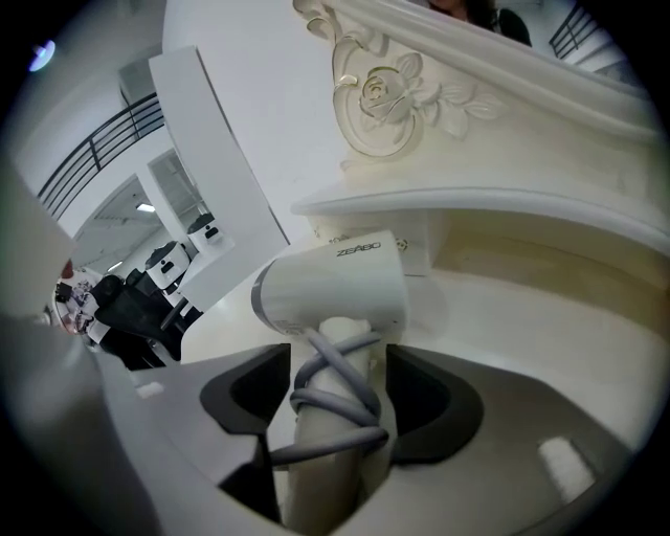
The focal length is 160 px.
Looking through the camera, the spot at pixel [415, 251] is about 12.9 cm away.
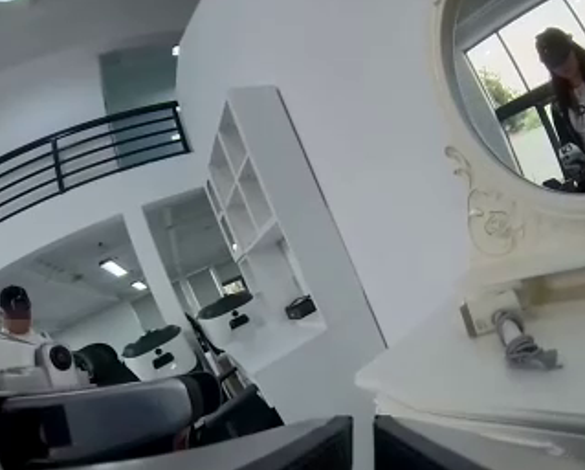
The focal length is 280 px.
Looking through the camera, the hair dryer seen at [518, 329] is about 33.4 cm away.
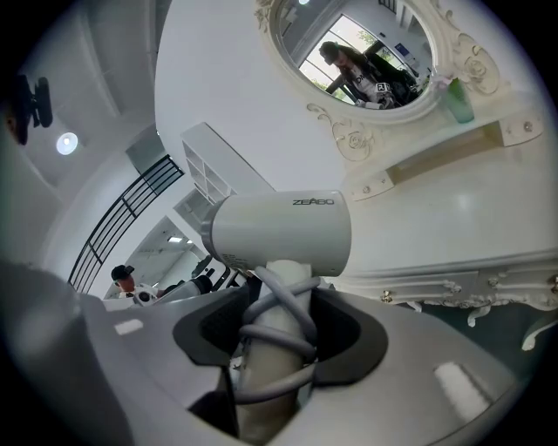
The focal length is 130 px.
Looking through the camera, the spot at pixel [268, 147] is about 72.4 cm away.
